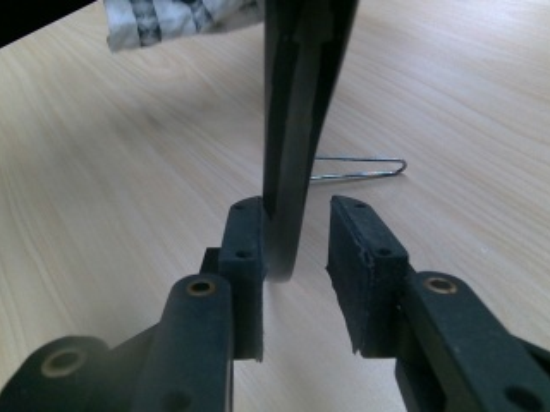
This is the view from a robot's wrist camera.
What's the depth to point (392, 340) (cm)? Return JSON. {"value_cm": 8.0}
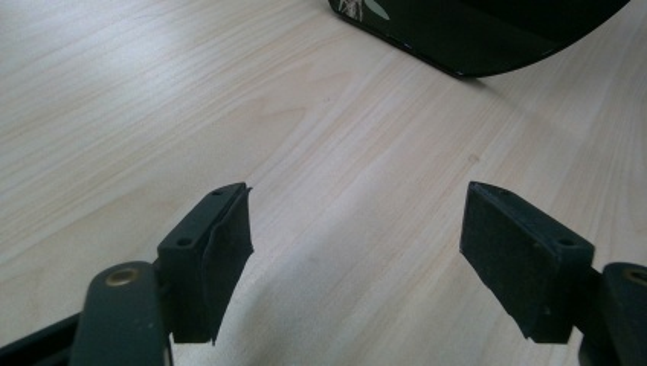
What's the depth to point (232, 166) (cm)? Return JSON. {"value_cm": 15.8}
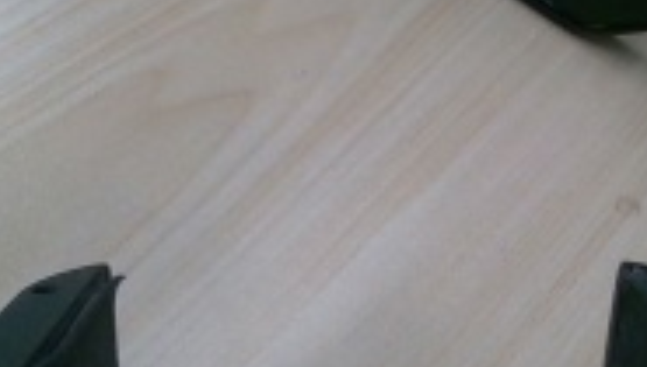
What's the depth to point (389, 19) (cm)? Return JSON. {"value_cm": 21.4}
